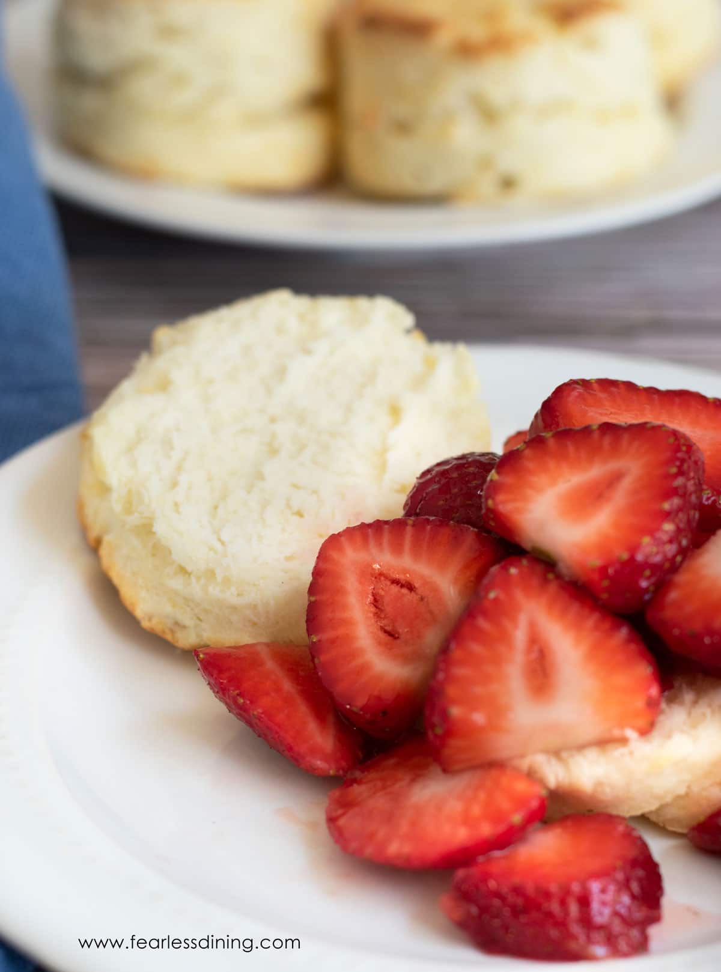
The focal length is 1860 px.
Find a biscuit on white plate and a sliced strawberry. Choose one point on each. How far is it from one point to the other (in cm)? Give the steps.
Biscuit on white plate: pixel (262, 457), depth ≈ 31.1 cm
Sliced strawberry: pixel (536, 671), depth ≈ 24.6 cm
Offset in the image plane ≈ 4.9 cm
Depth offset = 31.1 - 24.6 = 6.5 cm
Total distance = √(offset in the image plane² + depth offset²) = √(4.9² + 6.5²) = 8.1 cm
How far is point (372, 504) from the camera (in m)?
0.30
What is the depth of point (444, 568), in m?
0.26
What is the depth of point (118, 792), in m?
0.27
